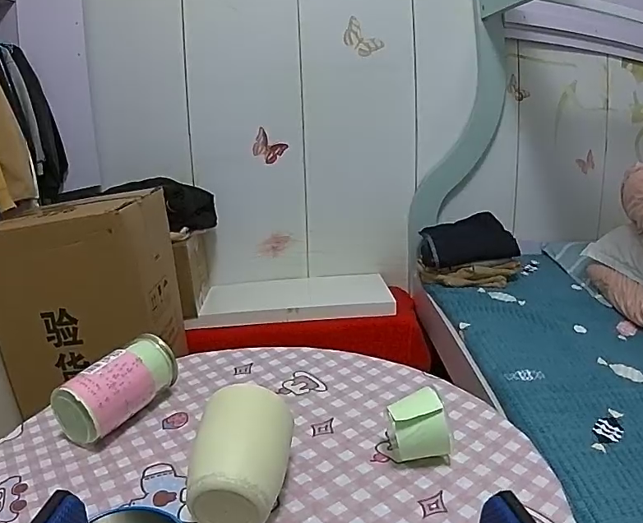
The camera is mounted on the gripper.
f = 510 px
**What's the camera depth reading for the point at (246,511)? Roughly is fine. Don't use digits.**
Thirty-one centimetres.

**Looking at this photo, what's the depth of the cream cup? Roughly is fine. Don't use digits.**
Thirty-three centimetres.

